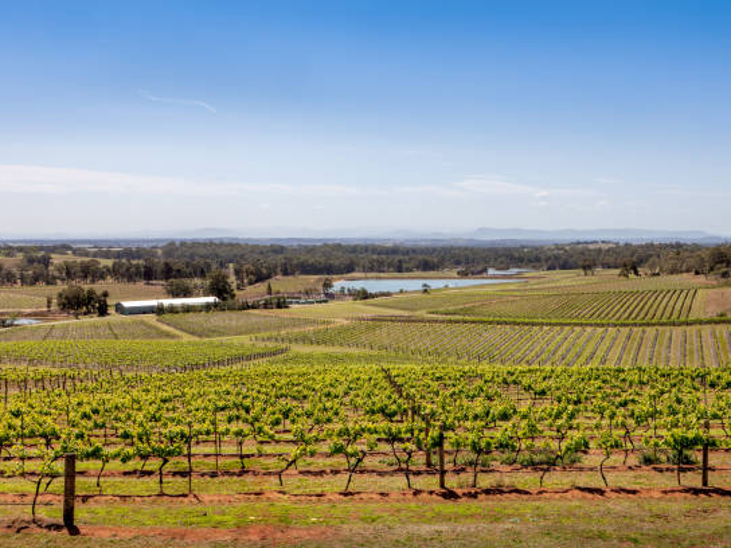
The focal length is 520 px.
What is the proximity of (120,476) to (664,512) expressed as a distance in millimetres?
21972

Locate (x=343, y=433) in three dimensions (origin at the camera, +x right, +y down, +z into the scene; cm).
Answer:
(-107, 765, 2508)

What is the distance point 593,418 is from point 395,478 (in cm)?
1898

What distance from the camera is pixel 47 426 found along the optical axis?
26239 mm

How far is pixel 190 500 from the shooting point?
19.7m

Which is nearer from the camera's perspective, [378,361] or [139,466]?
[139,466]

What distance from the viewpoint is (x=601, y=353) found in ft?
251

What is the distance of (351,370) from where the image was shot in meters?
55.6

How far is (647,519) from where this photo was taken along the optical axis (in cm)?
1776

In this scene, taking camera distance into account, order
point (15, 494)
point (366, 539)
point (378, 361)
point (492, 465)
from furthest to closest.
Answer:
1. point (378, 361)
2. point (492, 465)
3. point (15, 494)
4. point (366, 539)

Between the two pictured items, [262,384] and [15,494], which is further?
[262,384]

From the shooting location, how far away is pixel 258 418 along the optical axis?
3124 cm

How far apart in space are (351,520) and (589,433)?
63.9ft

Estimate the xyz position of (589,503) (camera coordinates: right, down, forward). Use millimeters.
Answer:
(8141, 8372, 19403)

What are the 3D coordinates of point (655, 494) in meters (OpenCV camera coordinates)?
(10.93, 8.38, 20.20)

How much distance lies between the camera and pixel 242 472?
23.8m

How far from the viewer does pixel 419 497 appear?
65.6 feet

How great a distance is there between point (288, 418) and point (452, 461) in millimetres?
12692

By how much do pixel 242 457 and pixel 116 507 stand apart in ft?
24.6

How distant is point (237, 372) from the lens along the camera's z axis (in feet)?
183

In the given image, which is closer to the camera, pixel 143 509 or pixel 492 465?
pixel 143 509

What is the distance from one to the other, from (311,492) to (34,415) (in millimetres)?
19197

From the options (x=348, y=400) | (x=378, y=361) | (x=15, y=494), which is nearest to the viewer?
(x=15, y=494)
